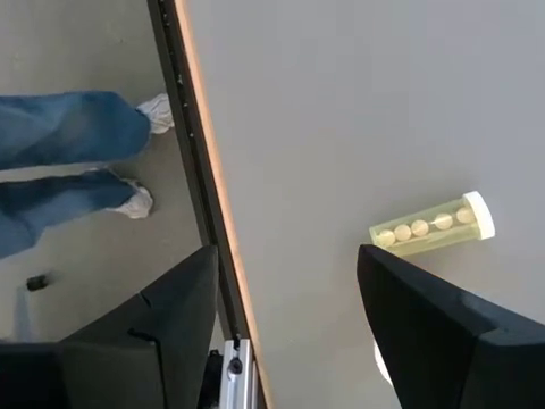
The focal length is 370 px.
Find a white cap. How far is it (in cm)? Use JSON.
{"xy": [474, 199], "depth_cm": 20.3}
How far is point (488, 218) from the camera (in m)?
0.20
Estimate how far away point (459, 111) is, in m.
0.21
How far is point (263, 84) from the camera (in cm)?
24.2
